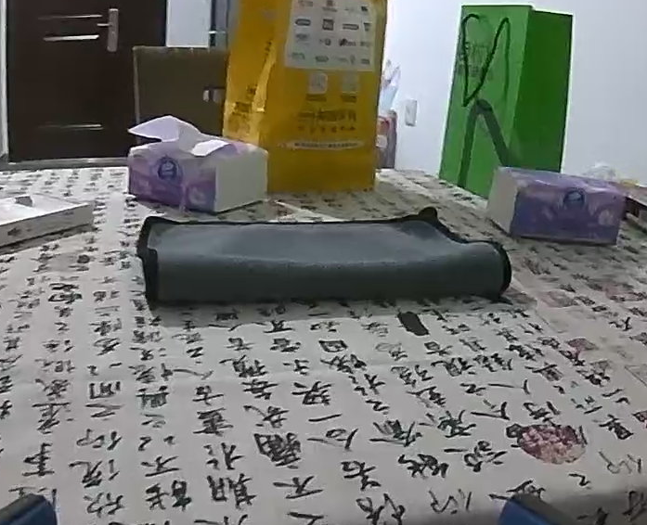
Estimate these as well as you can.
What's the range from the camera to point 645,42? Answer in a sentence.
Seen from the camera, point 645,42 lies at a depth of 1.166 metres.
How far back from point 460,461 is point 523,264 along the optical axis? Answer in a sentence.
In this image, point 523,264 is behind point 460,461 by roughly 0.325 metres.
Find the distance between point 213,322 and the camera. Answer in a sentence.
The depth of point 213,322 is 0.475 metres.
